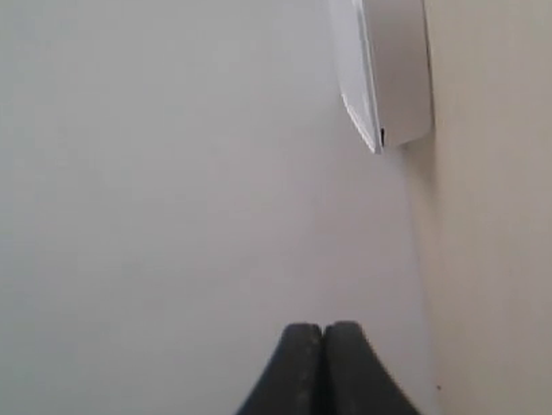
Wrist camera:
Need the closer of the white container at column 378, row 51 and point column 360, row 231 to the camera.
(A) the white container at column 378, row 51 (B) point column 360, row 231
(A)
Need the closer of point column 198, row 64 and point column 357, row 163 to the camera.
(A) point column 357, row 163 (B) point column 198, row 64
(B)
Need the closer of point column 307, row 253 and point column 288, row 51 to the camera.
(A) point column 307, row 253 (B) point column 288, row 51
(B)
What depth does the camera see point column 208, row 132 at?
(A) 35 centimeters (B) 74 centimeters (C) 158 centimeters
(B)
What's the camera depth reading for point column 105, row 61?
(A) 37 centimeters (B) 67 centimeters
(B)
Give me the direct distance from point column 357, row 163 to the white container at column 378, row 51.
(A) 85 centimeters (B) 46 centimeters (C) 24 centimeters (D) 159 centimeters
(C)
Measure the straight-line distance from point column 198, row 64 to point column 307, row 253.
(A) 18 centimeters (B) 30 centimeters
(B)
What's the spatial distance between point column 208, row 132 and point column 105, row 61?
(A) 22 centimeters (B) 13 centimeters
(B)
